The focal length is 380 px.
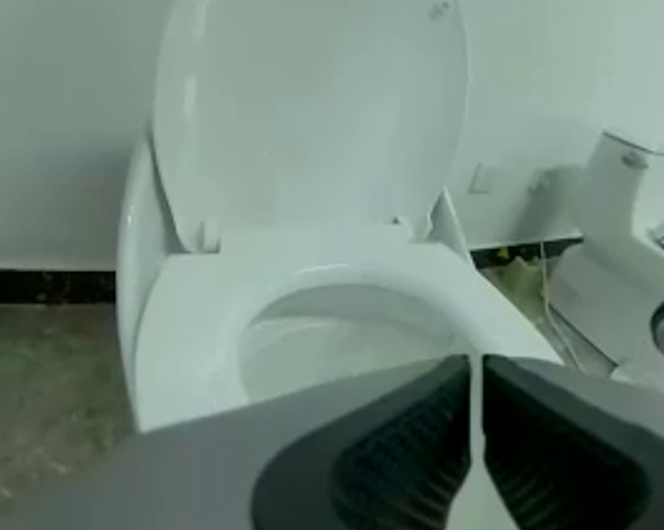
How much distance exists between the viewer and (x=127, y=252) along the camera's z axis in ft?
1.251

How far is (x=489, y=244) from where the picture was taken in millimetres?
1206

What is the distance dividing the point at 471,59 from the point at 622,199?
0.564 meters

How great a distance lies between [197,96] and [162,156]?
0.071 m

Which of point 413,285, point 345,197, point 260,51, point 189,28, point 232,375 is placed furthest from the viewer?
point 345,197

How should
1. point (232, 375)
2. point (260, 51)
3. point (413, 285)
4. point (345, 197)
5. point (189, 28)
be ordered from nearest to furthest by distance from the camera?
point (232, 375) < point (189, 28) < point (260, 51) < point (413, 285) < point (345, 197)

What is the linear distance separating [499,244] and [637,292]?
491mm

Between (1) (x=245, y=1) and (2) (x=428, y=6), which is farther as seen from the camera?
(2) (x=428, y=6)

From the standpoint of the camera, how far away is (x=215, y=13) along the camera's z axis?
13.66 inches

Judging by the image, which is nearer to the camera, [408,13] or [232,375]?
[232,375]

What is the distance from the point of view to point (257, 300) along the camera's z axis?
37.8 centimetres

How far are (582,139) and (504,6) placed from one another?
1.961 feet

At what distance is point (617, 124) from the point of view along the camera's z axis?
39.88 inches

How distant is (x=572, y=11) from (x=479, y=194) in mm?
595

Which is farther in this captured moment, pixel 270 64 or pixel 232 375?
pixel 270 64

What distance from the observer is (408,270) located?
17.83 inches

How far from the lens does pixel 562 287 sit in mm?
1183

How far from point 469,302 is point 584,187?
31.95 inches

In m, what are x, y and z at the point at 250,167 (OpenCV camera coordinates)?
(-0.096, -0.107, 0.440)

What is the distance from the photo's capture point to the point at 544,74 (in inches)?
31.91

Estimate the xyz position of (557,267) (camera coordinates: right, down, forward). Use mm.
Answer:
(785, 39, 1205)

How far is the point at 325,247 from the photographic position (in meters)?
0.463

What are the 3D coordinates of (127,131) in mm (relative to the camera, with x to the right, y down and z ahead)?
(-390, -222, 689)
